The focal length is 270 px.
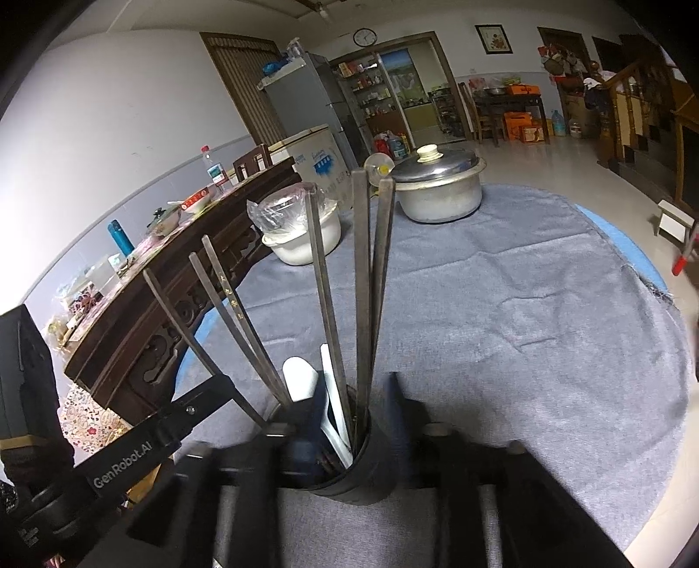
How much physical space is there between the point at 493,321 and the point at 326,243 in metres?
0.371

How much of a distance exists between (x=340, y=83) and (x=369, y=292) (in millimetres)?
3830

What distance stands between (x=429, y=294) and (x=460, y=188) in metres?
0.228

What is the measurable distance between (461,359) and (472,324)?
51 mm

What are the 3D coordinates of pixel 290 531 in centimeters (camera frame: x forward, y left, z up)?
(18.5, 6.1, -21.6)

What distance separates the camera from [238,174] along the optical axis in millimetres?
1430

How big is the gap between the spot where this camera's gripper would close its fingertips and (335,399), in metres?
0.057

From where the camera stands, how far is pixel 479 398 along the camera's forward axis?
22.7 centimetres

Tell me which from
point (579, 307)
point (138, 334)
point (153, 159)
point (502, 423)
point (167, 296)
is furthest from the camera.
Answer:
point (153, 159)

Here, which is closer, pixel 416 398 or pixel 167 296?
pixel 416 398

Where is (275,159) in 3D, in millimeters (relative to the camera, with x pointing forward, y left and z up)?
(1526, 523, 978)

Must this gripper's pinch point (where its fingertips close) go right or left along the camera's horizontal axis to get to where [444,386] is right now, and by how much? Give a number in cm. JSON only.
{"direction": "right", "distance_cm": 9.0}

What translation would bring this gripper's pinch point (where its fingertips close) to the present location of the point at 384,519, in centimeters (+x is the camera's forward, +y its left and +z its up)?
(4.6, -2.5, -14.4)

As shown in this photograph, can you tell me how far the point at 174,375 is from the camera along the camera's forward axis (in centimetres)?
46.6

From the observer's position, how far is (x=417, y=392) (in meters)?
0.261

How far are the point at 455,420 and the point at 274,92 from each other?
3.302 meters

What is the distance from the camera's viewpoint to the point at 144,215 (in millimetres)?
1171

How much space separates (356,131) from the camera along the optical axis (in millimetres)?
2821

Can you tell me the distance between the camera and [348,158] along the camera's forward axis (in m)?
2.579

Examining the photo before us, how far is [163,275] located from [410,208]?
1.751ft

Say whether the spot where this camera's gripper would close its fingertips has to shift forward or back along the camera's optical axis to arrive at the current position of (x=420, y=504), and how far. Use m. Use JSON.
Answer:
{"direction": "forward", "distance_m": 0.046}

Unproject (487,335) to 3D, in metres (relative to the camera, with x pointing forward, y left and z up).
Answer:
(0.274, -0.150, -0.032)

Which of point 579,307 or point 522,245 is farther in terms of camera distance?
point 522,245

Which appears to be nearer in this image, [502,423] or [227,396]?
[227,396]

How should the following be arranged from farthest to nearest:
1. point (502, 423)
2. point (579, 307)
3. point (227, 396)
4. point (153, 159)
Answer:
1. point (153, 159)
2. point (579, 307)
3. point (502, 423)
4. point (227, 396)

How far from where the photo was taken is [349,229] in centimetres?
62.0

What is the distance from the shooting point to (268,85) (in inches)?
82.87
